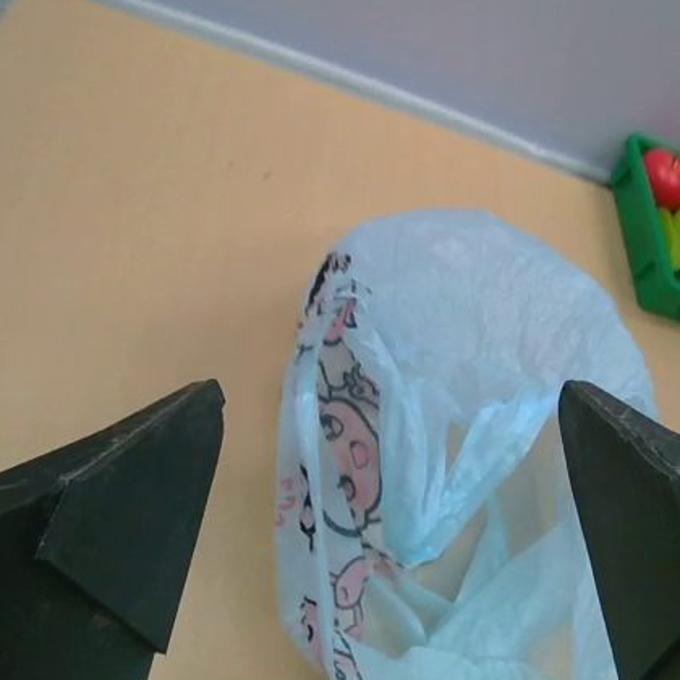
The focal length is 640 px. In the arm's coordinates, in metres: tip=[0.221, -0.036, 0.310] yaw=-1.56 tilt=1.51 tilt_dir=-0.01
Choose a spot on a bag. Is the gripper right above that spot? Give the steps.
Bag: pixel (502, 601)
Spot straight below the gripper: (208, 618)
Error right in the picture ≈ 0.182 m
Error up in the picture ≈ 0.016 m
Picture right, in the arm's axes = (cos(yaw), sin(yaw)) = (cos(-1.56), sin(-1.56)) = (0.011, -1.000)
Picture up, in the arm's axes = (-sin(yaw), cos(yaw)) = (1.000, 0.011)
Move = error right * picture right + error up * picture up = 0.182 * (0.011, -1.000) + 0.016 * (1.000, 0.011) = (0.018, -0.182) m
Target = tip + move = (0.221, -0.036) + (0.018, -0.182) = (0.239, -0.218) m
Distance to move = sqrt(0.018^2 + (-0.182)^2) = 0.183 m
Lined up (within 0.02 m)? 0.183 >= 0.02, so no
